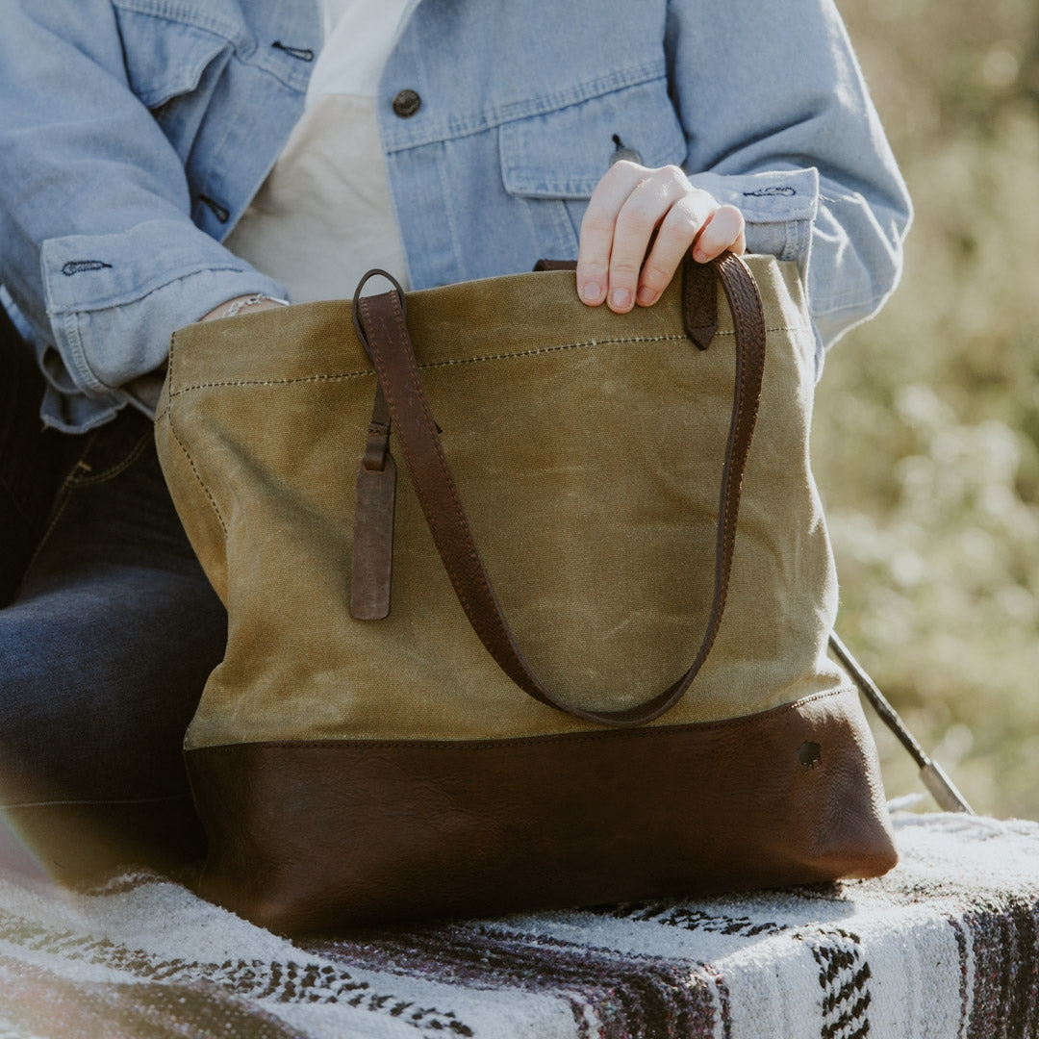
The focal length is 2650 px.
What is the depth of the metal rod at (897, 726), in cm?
162.0
